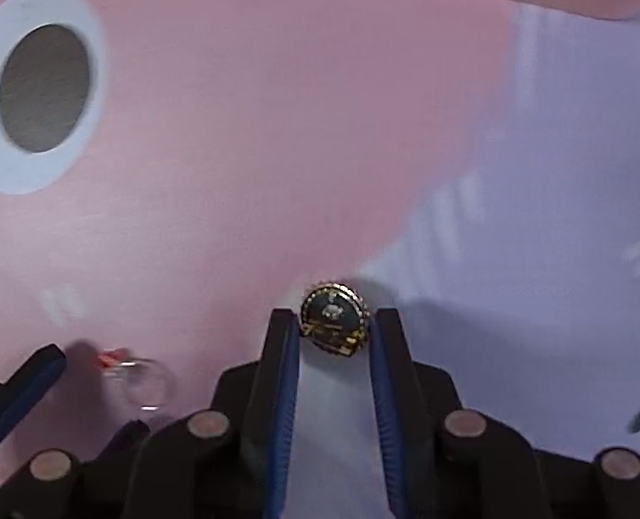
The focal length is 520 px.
Depth of point <165, 341> from the viewer?
Options: 13.4 cm | 8.7 cm
-> 13.4 cm
Depth of point <1, 479> from the viewer?
Options: 23.7 cm | 9.6 cm | 15.1 cm | 6.1 cm
-> 15.1 cm
Depth of point <54, 36> from the viewer?
Options: 12.9 cm | 19.8 cm | 8.4 cm | 5.5 cm
-> 12.9 cm
Depth of point <103, 298> from the viewer?
Options: 21.9 cm | 13.6 cm
-> 13.6 cm
